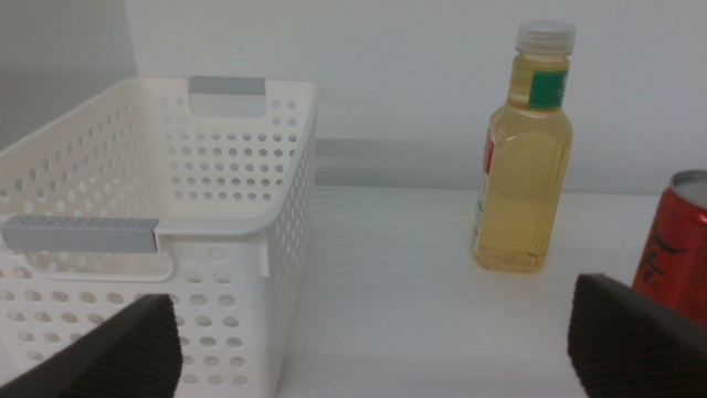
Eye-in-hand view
what depth is the surface at 293,132 at
In m, please. Answer in JSON. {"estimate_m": 0.466}
Who's farther from the camera here, the surface at 493,61 or the surface at 360,294? Answer in JSON. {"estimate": "surface at 493,61"}
Who's closer to the camera, the surface at 66,323 or the surface at 530,194? Answer in JSON. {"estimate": "surface at 66,323"}
Which is the far one, the surface at 276,330 or the surface at 370,261? Answer in JSON. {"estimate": "surface at 370,261"}
